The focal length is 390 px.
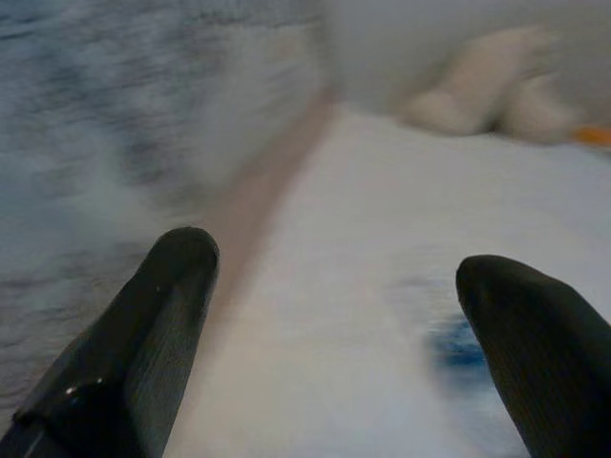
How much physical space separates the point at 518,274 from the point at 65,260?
258mm

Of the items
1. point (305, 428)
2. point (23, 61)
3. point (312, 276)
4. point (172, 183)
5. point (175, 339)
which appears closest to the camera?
point (175, 339)

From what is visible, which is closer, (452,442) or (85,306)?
(85,306)

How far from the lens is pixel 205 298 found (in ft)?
0.311

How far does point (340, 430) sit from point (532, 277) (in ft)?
0.882

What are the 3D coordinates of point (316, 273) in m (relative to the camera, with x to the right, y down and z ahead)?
(0.008, 0.053, 0.468)

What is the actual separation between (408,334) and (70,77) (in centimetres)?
36.0

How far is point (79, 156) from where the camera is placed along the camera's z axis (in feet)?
0.886

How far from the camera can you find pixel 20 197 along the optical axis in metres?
0.222

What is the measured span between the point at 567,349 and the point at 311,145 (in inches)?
34.09

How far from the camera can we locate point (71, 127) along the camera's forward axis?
0.265 m

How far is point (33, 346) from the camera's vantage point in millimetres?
217

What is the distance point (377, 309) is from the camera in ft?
1.383

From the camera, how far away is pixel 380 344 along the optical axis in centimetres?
37.7

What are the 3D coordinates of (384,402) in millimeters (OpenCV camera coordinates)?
(62, 145, 326)

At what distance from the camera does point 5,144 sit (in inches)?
8.58

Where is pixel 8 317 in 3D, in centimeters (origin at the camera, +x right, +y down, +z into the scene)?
(-16.0, 4.7, 20.5)

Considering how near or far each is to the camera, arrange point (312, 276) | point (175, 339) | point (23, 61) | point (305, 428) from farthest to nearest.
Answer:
point (312, 276)
point (305, 428)
point (23, 61)
point (175, 339)

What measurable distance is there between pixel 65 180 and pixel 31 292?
0.252 feet

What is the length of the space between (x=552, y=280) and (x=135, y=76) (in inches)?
13.75

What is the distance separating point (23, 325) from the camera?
21.3 cm

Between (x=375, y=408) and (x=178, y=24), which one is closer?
(x=375, y=408)

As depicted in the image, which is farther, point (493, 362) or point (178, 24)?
point (178, 24)
